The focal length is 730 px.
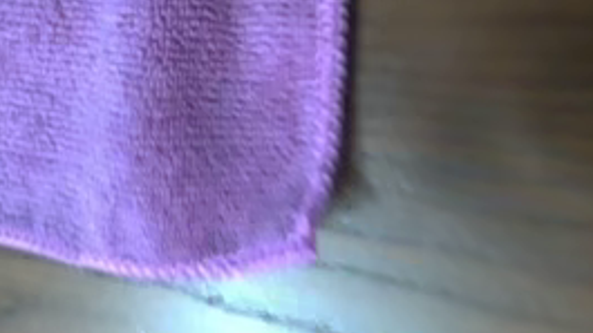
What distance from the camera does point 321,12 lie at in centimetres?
14.1

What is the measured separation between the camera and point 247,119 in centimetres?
14.8

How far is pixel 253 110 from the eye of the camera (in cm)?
14.8

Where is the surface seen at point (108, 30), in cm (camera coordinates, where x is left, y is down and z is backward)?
(4.0, -2.9, -15.4)

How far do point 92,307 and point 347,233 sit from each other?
0.066m

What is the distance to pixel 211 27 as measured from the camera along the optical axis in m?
0.148

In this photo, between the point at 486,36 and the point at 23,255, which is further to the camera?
the point at 23,255

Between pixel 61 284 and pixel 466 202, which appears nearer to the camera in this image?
pixel 466 202

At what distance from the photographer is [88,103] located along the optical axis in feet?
0.520

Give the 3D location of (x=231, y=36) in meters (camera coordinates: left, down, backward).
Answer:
(0.013, -0.026, -0.147)

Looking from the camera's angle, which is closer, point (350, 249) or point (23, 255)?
point (350, 249)

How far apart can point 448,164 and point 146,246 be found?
0.063 metres

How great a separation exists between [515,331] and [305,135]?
0.186 ft

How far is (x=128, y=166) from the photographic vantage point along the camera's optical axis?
0.151 metres

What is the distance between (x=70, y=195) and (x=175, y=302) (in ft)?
0.111

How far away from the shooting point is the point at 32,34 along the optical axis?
160 millimetres

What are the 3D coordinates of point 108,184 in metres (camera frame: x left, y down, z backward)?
(0.040, 0.004, -0.154)

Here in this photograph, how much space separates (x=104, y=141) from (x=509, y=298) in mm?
89

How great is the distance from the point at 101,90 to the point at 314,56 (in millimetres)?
47

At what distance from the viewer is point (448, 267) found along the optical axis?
0.144m

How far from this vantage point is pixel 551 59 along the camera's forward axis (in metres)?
0.132
